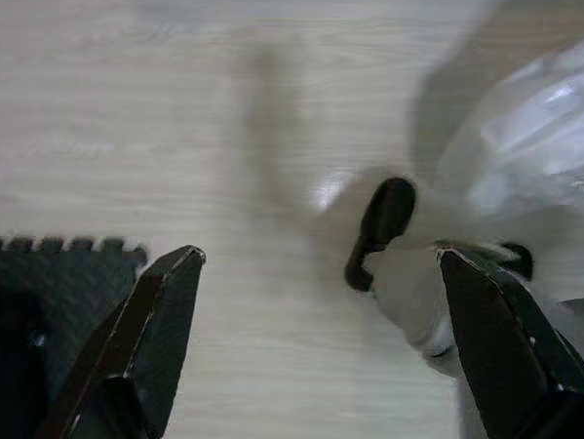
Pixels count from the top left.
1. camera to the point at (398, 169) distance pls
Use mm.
The point at (398, 169) appears at a camera distance of 605 mm.
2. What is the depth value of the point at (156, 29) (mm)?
From the lens, the point at (156, 29) is about 588 mm away.
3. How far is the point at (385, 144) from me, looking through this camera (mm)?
The range from the camera to the point at (385, 144) is 598 mm.
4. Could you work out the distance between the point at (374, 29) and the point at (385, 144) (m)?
Measured point to point, the point at (374, 29) and the point at (385, 144) are 0.164 m apart.
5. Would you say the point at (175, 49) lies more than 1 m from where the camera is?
no
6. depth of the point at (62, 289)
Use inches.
Relative to the camera, the point at (62, 289) sits at a depth of 25.2 in.
